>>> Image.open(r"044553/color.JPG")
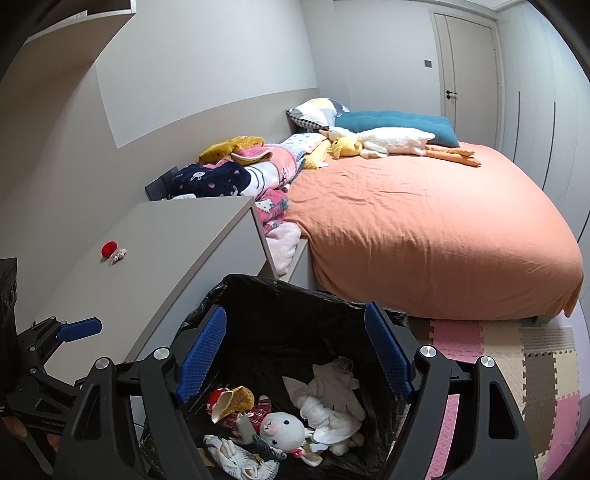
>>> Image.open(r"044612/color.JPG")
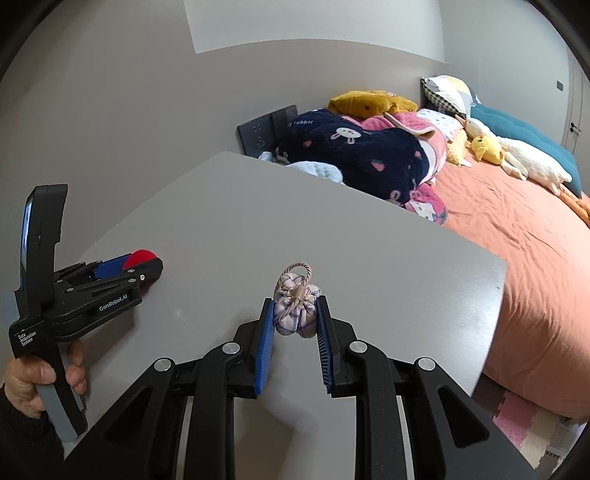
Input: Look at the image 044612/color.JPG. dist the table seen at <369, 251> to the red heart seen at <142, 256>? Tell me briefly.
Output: It's about 229mm.
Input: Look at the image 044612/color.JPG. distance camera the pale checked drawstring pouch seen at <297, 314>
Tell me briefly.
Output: The depth is 110mm.
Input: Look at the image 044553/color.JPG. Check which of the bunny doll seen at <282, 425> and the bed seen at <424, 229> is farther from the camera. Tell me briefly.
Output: I'd go with the bed.
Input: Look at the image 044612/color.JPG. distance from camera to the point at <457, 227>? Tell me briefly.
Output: It's about 541mm away.
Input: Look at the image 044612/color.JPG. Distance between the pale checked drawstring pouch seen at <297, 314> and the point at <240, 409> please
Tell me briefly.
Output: About 84mm.
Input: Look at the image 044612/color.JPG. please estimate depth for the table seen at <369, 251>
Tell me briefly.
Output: Roughly 192mm.
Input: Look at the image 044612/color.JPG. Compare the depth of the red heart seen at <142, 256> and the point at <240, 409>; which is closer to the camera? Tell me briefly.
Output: The point at <240, 409> is nearer.
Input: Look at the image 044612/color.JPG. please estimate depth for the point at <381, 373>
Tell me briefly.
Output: Around 63mm.
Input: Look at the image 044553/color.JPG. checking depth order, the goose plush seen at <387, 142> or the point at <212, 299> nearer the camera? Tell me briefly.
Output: The closer one is the point at <212, 299>.
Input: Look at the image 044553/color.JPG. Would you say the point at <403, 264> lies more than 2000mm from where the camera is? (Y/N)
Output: N
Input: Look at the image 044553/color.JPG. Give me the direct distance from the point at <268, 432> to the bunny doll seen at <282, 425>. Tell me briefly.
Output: It comes to 30mm.
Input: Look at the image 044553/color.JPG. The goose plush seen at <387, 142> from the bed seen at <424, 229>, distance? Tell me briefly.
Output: It comes to 837mm.
